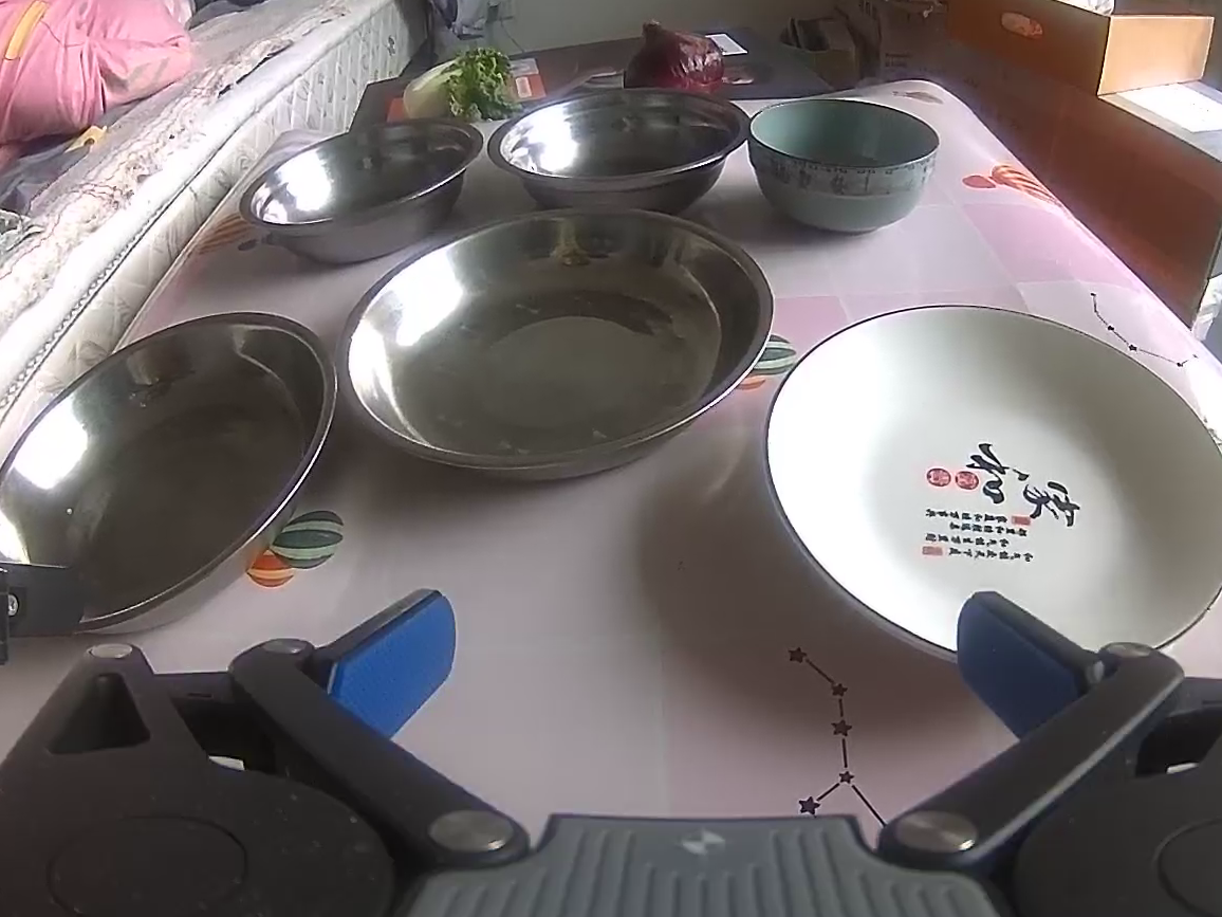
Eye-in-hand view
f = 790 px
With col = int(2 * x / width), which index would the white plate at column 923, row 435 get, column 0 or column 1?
Column 1
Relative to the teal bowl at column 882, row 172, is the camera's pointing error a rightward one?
No
